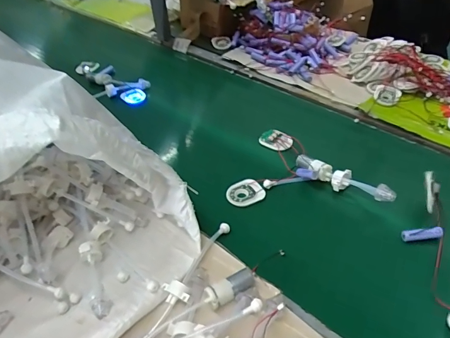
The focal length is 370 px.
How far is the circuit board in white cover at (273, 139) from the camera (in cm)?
67.4
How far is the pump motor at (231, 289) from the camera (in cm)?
43.5
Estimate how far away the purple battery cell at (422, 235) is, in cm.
49.5
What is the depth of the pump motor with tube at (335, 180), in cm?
56.6
